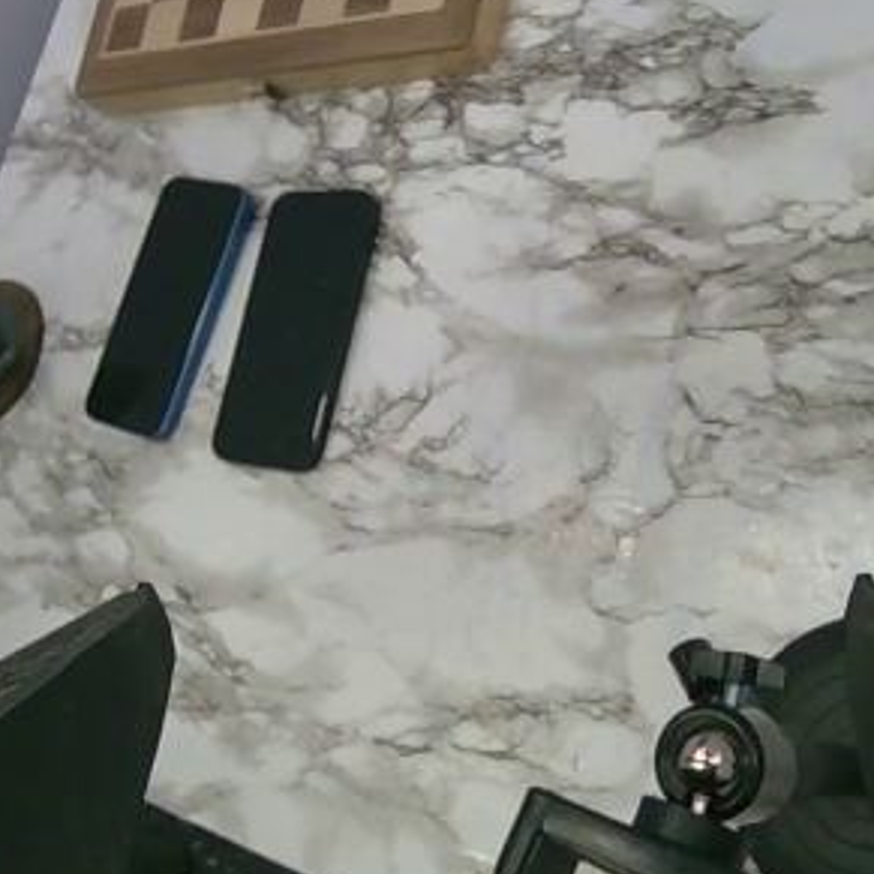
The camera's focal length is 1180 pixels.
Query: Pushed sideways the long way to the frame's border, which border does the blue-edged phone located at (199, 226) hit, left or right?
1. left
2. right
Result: 2
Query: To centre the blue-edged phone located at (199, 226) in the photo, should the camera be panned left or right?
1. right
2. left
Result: 2
